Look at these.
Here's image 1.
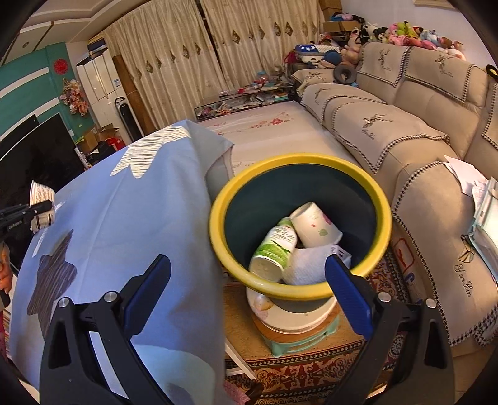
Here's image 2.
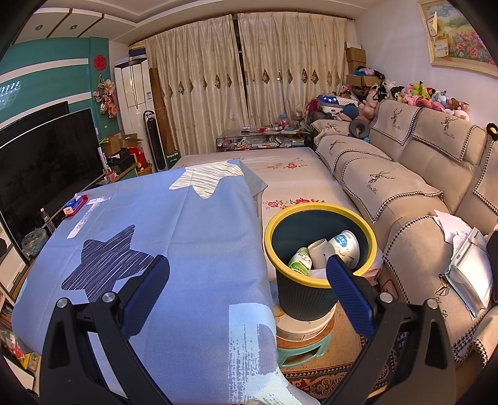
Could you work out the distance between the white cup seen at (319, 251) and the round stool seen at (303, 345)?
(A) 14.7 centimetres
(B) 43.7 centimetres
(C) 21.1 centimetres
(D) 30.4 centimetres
D
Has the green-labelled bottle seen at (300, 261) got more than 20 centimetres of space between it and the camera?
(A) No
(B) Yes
B
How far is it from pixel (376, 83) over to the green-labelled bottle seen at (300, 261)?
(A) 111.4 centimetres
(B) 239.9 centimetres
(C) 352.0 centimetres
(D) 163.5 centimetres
B
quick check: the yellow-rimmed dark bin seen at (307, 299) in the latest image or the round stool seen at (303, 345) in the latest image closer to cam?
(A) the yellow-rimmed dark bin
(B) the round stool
A
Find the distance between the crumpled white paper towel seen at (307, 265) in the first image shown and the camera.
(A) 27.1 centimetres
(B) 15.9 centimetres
A
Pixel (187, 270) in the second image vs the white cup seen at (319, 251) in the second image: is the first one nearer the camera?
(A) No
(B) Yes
B
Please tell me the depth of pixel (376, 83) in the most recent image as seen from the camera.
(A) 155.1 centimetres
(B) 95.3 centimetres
A
